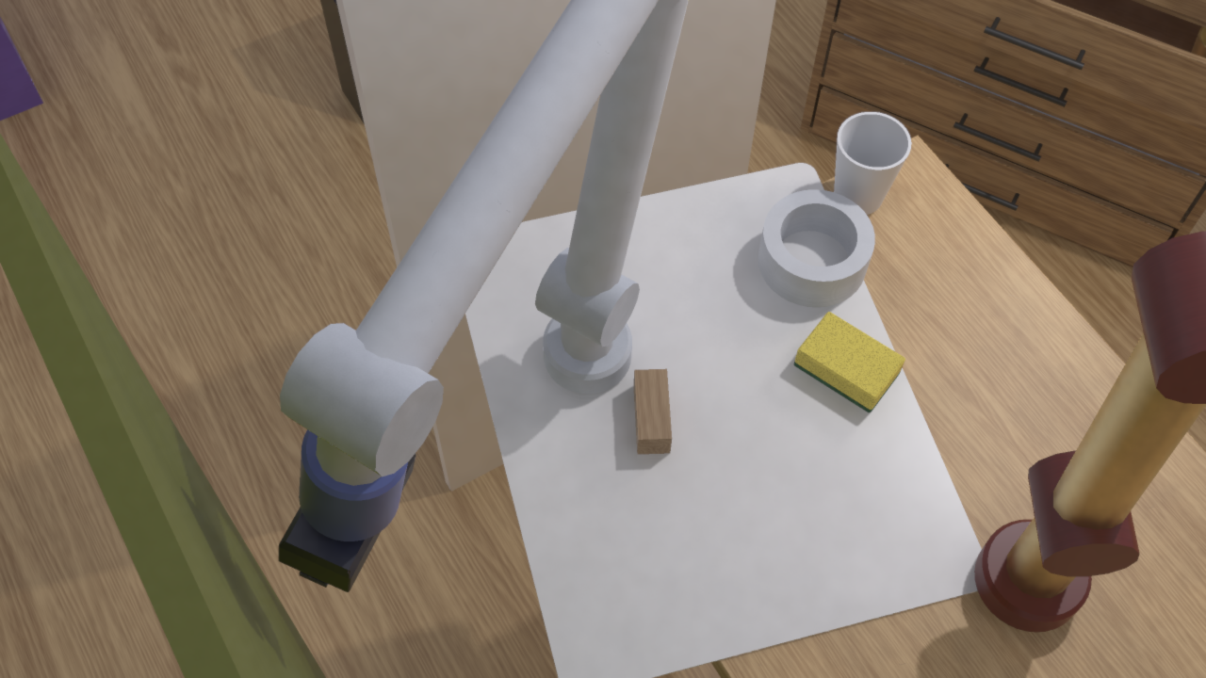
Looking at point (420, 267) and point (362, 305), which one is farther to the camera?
point (362, 305)

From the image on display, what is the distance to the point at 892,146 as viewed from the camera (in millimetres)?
1358

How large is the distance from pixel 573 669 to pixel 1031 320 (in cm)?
57.4

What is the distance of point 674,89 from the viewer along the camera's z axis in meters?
1.640

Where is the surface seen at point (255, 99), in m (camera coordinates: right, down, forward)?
(-0.683, -0.472, 2.621)

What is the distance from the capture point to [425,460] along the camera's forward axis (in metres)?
2.229

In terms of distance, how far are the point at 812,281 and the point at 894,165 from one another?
0.143 m

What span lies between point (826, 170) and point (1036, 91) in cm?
47.7

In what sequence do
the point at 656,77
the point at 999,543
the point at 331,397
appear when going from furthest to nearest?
the point at 999,543 > the point at 656,77 > the point at 331,397

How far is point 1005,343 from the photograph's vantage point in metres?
1.314

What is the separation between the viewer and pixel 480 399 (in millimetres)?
2002

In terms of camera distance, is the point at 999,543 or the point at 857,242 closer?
the point at 999,543

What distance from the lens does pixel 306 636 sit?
6.808ft

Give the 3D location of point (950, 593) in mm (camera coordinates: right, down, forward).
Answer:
(308, 226, 1181)

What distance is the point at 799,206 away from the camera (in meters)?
1.334

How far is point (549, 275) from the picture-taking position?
3.877 ft

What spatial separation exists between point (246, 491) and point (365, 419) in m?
1.529
